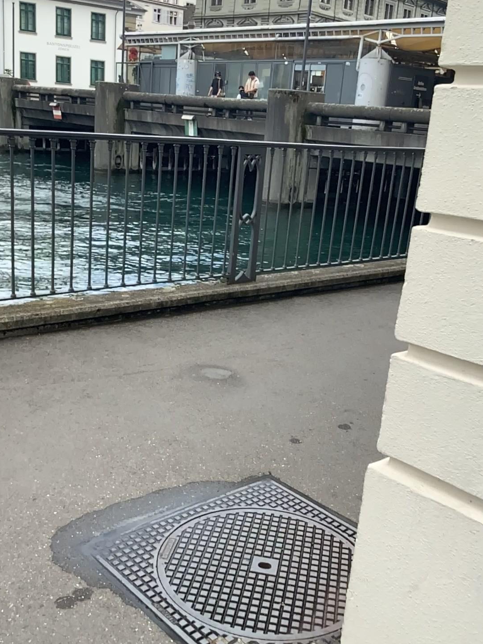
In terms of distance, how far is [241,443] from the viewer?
3.00m

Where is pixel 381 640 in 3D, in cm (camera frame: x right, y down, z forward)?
(33, 75, 168)

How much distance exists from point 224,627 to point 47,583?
53 cm

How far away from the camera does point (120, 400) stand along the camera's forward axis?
3295 mm

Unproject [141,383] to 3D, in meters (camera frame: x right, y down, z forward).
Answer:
(-0.50, 0.31, 3.51)

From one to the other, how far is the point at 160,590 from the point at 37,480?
75 cm

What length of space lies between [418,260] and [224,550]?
3.95 feet

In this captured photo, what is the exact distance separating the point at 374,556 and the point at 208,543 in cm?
75

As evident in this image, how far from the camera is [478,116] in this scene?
1.35 m

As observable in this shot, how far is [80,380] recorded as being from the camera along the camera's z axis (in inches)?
137

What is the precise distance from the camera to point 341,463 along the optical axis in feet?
9.50

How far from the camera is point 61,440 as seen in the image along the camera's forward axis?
9.37ft

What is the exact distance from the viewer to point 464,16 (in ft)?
4.45

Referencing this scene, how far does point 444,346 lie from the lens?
1.47 meters

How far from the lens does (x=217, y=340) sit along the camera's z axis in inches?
168

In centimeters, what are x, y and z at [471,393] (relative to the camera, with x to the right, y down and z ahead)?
(46, 14, 143)

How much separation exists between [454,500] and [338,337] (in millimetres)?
3089
